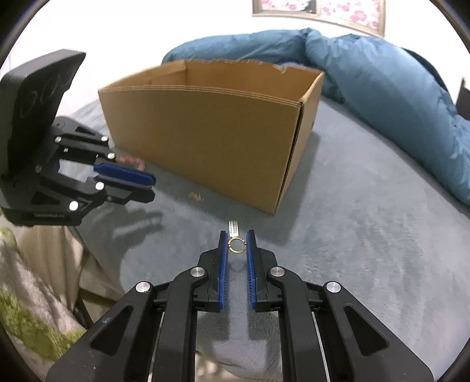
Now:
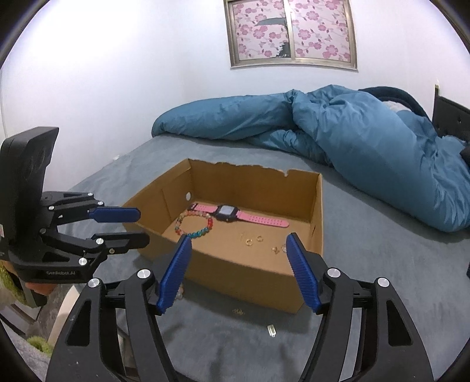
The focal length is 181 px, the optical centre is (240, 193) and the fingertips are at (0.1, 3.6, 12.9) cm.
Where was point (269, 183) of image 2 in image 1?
[264, 81]
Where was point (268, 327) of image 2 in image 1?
[230, 223]
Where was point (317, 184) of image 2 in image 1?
[316, 80]
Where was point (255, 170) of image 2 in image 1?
[250, 67]
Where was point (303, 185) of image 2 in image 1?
[302, 85]
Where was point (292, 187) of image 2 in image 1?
[288, 86]
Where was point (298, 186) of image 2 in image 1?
[296, 86]
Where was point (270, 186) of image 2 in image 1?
[265, 85]
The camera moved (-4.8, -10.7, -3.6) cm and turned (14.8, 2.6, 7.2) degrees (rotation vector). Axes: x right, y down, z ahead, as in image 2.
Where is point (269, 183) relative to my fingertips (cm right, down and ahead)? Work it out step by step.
In image 1: (264, 81)
Lens distortion: too large to triangulate
Depth by eye: about 35.3 cm
Right of the camera: about 5.9 cm
Down from the camera: about -2.0 cm
Offset = (right, down, depth) - fingertips = (5.9, -2.0, 35.3) - (0.1, 3.6, 12.9) = (5.8, -5.6, 22.4) cm
Between the fingers? no
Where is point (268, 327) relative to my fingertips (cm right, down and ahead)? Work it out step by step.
In image 1: (230, 223)
Lens distortion: too large to triangulate
Depth by eye: about 18.8 cm
Right of the camera: about 3.8 cm
Down from the camera: about 17.7 cm
Offset = (right, down, depth) - fingertips = (3.8, 17.7, 18.8) - (0.1, 3.6, 12.9) = (3.7, 14.1, 5.9) cm
Between the fingers? no
